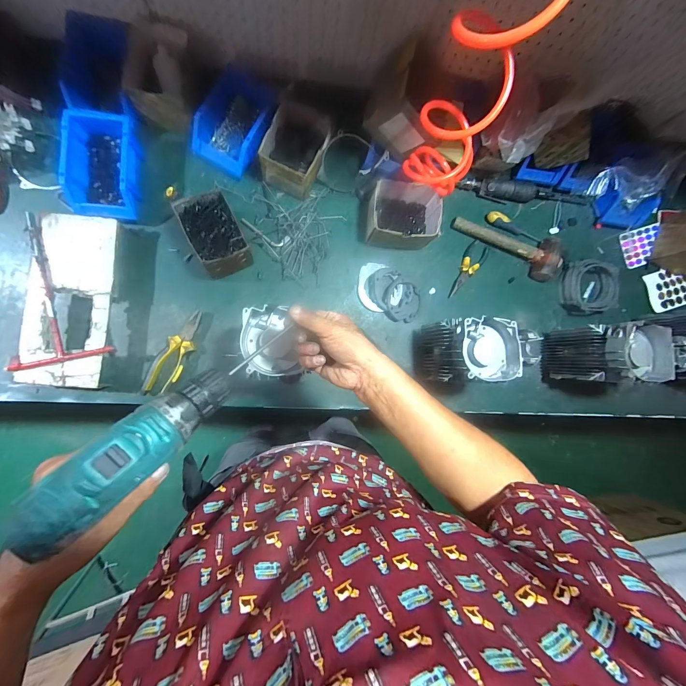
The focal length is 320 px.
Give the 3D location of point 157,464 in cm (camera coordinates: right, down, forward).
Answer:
(-15.6, 10.2, 26.6)

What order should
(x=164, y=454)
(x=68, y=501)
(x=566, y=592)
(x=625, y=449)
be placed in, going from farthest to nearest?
1. (x=625, y=449)
2. (x=164, y=454)
3. (x=68, y=501)
4. (x=566, y=592)

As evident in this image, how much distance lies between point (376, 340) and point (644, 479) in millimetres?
1687

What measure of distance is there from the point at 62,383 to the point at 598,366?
1.055 m

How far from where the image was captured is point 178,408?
28.1cm

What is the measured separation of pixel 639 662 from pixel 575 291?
0.792 m

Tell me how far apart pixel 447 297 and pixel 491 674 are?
70.1 cm

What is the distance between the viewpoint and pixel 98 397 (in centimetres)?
65.3

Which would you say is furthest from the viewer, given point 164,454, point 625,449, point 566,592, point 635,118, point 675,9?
point 625,449

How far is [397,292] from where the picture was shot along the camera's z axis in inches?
29.23

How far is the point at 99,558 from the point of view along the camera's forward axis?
1.214 m

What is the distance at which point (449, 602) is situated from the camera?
0.586 ft

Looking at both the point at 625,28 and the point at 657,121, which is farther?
the point at 657,121

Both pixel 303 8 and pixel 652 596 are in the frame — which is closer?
pixel 652 596

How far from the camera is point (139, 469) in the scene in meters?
0.253

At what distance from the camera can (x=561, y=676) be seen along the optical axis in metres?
0.153

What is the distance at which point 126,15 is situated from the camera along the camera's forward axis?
587 millimetres

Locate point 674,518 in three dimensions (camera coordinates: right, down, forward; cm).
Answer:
(145.7, 77.1, 139.2)

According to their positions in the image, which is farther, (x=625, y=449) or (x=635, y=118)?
(x=625, y=449)

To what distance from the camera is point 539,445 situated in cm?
168.3

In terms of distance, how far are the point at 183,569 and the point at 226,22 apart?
87.6 centimetres

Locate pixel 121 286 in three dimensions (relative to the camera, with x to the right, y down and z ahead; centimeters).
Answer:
(-46.5, -11.8, 66.6)

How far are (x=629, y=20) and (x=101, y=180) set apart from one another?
3.430 feet
